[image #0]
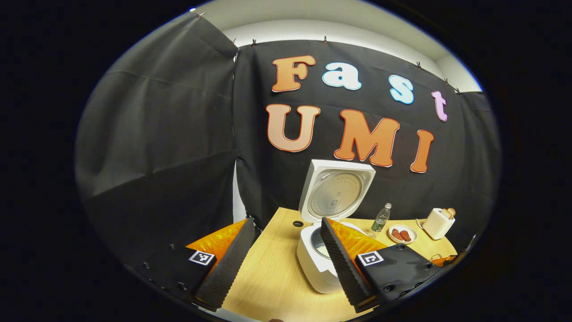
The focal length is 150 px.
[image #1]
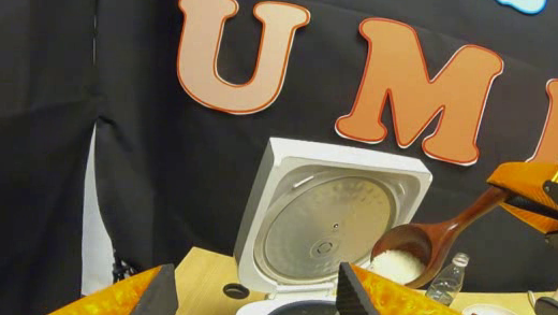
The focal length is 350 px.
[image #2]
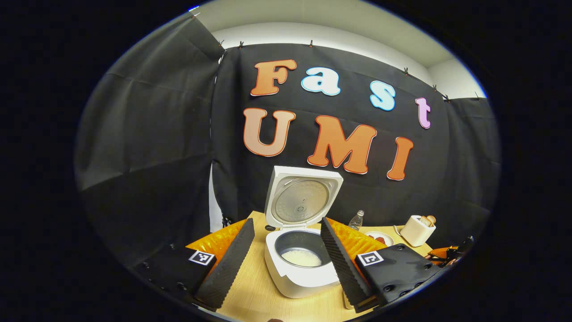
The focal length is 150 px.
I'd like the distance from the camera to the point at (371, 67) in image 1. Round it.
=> about 72 cm
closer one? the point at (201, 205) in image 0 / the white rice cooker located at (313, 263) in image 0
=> the white rice cooker located at (313, 263) in image 0
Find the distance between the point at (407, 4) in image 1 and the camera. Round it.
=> about 68 cm
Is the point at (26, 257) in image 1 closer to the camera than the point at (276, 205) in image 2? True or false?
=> false
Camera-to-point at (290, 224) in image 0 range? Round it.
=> about 71 cm
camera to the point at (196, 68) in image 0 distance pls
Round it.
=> about 46 cm
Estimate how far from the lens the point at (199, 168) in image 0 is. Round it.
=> about 61 cm
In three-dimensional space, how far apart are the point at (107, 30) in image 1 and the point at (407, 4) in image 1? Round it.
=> about 77 cm
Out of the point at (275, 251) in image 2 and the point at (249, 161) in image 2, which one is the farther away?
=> the point at (249, 161) in image 2
